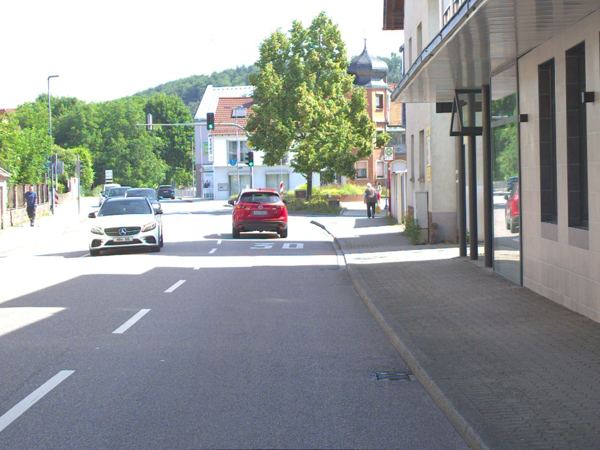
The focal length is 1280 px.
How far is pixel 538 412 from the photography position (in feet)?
27.7

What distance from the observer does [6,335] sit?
1397 centimetres

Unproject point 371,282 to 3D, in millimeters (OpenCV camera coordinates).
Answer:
(1177, 947, 21205)

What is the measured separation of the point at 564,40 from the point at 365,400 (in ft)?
23.2

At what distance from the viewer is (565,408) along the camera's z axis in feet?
28.0

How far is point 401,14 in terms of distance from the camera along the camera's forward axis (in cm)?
4174

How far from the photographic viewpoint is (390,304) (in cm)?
1707

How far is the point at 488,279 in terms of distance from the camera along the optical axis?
1981cm

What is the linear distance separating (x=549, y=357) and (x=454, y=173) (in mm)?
22067

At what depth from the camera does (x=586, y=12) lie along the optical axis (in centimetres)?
1275

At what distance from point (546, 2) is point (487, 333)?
132 inches

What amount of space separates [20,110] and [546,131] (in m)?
43.0

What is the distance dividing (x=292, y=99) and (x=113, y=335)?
58.9 m

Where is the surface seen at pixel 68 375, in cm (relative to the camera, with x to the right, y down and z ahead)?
(-195, 126, 1081)

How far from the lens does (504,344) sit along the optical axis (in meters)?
12.1

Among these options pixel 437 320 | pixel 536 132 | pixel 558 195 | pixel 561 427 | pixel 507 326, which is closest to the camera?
pixel 561 427

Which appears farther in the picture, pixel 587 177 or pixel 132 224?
pixel 132 224

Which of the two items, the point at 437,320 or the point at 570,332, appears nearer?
the point at 570,332

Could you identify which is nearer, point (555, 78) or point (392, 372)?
point (392, 372)

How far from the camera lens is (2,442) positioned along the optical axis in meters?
7.93

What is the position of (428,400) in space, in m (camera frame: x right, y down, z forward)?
(0.96, 1.30, 9.62)

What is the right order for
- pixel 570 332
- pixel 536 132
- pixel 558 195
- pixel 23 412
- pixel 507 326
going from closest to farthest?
pixel 23 412 → pixel 570 332 → pixel 507 326 → pixel 558 195 → pixel 536 132

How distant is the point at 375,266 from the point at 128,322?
34.7ft
